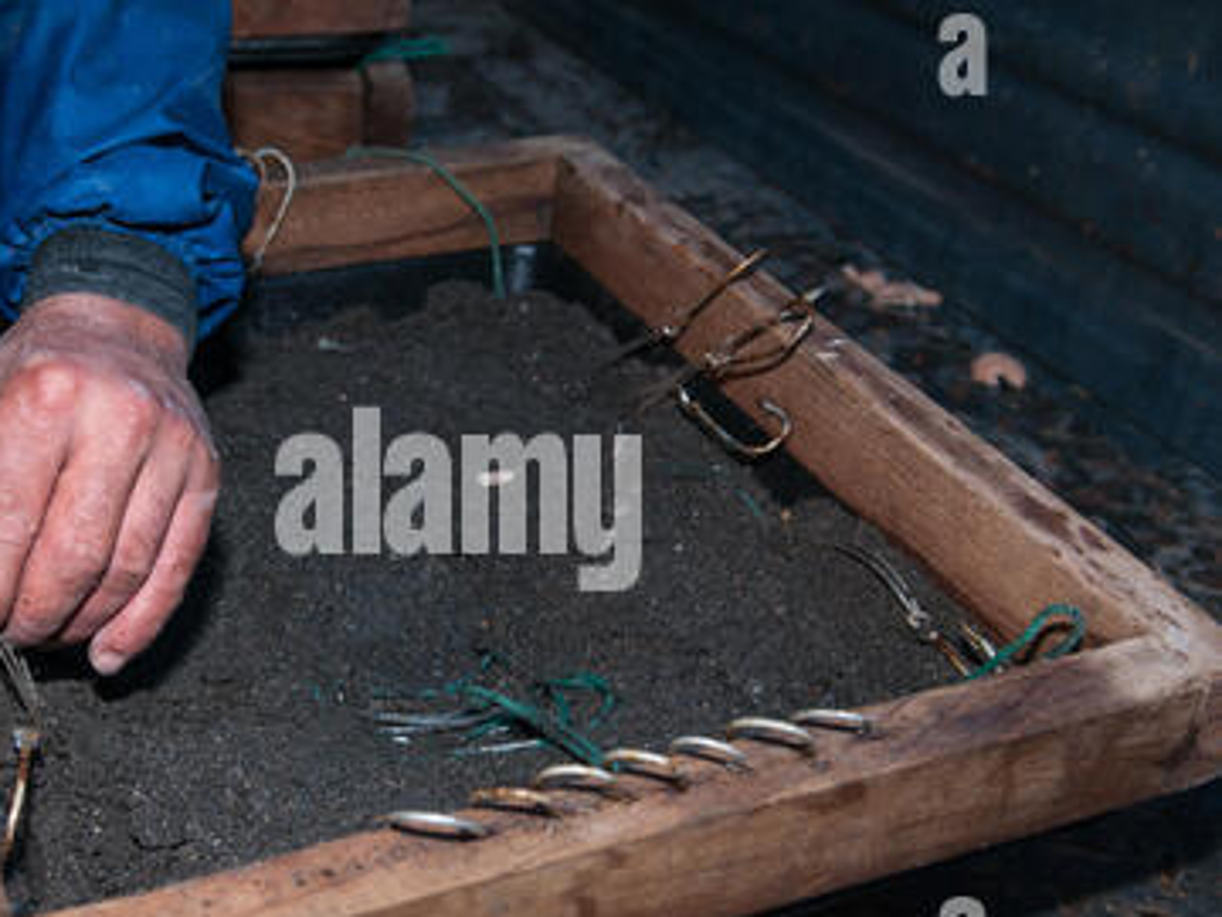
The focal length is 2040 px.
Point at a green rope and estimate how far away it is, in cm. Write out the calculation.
Pixel: (463, 195)
Edge pixels: (354, 147), (504, 266)
Apparent size = sqrt((504 - 354)^2 + (266 - 147)^2) = 191 px
True size ≈ 12.1 cm
Depth = focal length * true size / apparent size = 2040 * 12.1 / 191 = 129.2 cm
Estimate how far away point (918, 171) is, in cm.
156.8
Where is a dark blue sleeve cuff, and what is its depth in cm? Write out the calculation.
Pixel: (117, 273)
Edge pixels: (35, 253), (195, 297)
Apparent size = sqrt((195 - 35)^2 + (297 - 253)^2) = 166 px
True size ≈ 8.1 cm
Depth = focal length * true size / apparent size = 2040 * 8.1 / 166 = 99.5 cm
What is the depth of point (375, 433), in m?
1.166
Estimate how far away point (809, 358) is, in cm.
110.0
